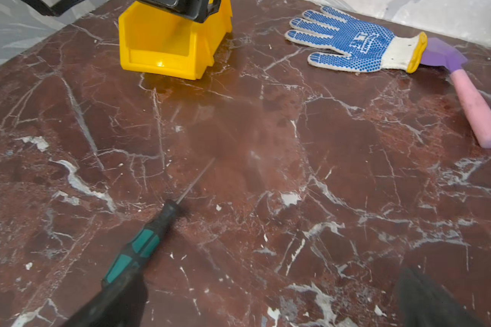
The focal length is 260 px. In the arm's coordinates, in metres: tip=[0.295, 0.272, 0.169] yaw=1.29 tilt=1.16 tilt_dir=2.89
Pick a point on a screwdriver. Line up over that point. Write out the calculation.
Screwdriver: pixel (139, 249)
Going straight down, the gripper lands at: (282, 325)
Offset right in the picture ≈ -0.129 m
Offset up in the picture ≈ 0.050 m
Picture right, in the arm's axes = (cos(yaw), sin(yaw)) = (cos(1.29), sin(1.29)) = (0.277, 0.961)
Picture up, in the arm's axes = (-sin(yaw), cos(yaw)) = (-0.961, 0.277)
Move = offset right * picture right + offset up * picture up = -0.129 * (0.277, 0.961) + 0.050 * (-0.961, 0.277) = (-0.084, -0.110) m
New position = tip + move = (0.295, 0.272) + (-0.084, -0.110) = (0.211, 0.162) m
Distance to move = sqrt((-0.084)^2 + (-0.110)^2) = 0.138 m
Lined up to begin with (within 0.02 m)? 0.138 >= 0.02, so no
